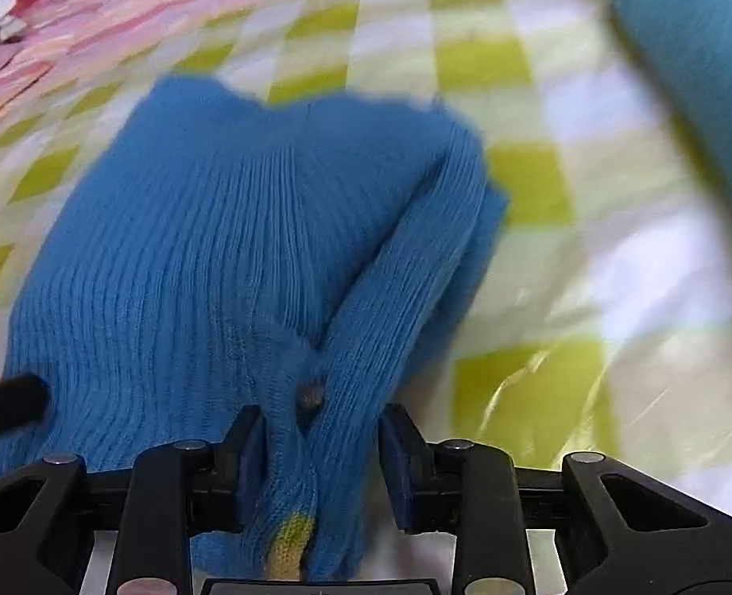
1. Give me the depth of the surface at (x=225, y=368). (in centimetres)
Depth: 17.7cm.
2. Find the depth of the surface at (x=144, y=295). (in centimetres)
It's roughly 19.6cm from the lens.
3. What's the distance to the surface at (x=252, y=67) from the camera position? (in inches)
The depth is 16.1in.
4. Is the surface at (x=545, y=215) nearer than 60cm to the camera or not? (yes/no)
yes
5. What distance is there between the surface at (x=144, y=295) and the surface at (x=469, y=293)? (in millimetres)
It comes to 120mm.
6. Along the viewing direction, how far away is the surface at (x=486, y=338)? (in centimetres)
Roughly 21.3cm.
